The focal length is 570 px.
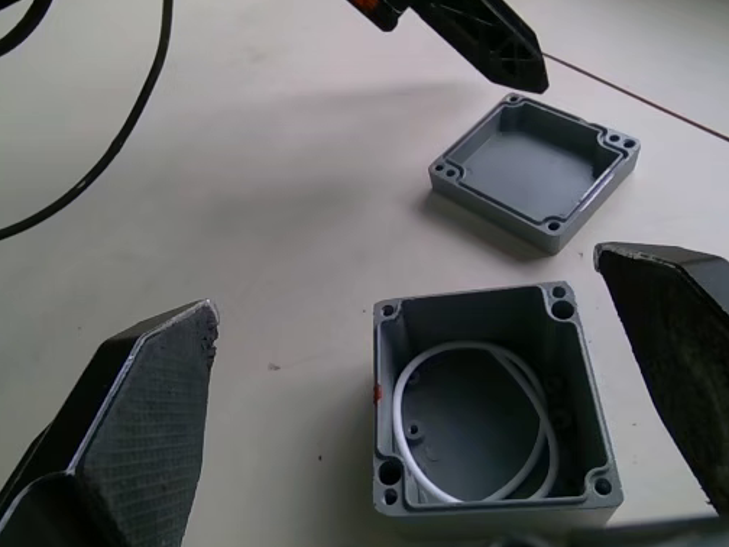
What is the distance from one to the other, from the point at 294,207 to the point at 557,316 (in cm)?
15.3

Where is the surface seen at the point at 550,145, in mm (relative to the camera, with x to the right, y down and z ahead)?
(97, -67, 293)

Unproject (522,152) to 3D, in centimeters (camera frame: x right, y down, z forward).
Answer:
(8.3, -6.3, 29.2)

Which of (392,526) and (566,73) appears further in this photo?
(566,73)

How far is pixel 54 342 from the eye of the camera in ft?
0.908

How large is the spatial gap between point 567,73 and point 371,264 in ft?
0.565

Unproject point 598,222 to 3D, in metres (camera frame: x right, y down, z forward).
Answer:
(0.109, -0.024, 0.263)

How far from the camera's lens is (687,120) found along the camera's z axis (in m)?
0.290

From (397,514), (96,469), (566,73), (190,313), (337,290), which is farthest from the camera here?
(566,73)

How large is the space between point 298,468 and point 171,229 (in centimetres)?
15.7

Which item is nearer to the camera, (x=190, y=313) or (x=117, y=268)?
(x=190, y=313)

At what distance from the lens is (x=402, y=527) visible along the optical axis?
0.179m

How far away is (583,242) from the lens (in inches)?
10.12

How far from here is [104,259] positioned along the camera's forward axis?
0.990 feet

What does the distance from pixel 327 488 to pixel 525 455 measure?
0.234ft

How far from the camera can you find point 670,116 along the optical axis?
11.51 inches

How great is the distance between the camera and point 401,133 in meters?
0.309

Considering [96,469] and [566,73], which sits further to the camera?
[566,73]

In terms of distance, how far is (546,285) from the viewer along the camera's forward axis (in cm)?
19.0

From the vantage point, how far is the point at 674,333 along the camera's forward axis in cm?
8.0

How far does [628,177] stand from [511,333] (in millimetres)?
120

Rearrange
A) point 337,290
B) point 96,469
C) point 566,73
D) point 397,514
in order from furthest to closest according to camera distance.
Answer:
point 566,73
point 337,290
point 397,514
point 96,469
